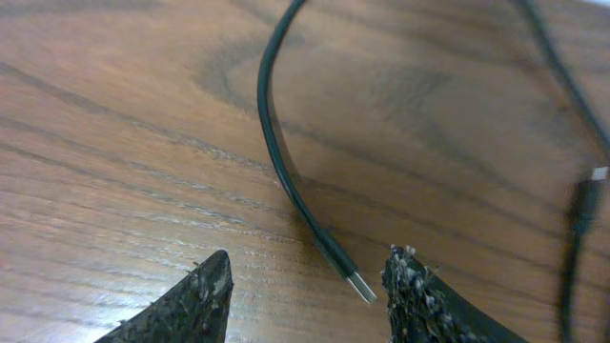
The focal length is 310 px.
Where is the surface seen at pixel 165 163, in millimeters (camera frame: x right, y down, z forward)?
(-66, -3, 149)

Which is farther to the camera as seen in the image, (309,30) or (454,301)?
(309,30)

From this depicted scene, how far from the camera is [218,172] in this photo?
0.490ft

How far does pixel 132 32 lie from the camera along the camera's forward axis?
158 mm

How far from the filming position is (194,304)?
2.75 inches

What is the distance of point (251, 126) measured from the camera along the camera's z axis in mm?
153

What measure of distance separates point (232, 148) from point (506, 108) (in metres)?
0.142

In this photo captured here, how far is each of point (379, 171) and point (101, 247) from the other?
137mm

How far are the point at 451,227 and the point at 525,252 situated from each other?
39 millimetres

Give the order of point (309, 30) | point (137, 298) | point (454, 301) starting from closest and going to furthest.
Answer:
point (454, 301), point (137, 298), point (309, 30)

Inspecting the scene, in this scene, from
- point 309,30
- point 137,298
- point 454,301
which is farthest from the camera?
point 309,30

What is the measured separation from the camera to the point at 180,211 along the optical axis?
0.146 meters

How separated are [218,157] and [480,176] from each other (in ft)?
0.427

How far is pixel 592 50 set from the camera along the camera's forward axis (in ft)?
0.544

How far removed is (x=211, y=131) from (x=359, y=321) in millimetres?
115

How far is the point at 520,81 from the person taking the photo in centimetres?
16.2

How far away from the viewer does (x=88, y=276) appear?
0.141 meters

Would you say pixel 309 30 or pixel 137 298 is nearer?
pixel 137 298

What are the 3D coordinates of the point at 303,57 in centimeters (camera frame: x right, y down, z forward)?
(0.1, -5.8, 15.9)

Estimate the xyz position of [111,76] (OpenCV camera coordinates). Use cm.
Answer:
(-9.6, -4.7, 15.4)

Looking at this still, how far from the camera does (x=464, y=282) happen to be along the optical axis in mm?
146

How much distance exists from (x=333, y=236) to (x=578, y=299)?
0.399 feet
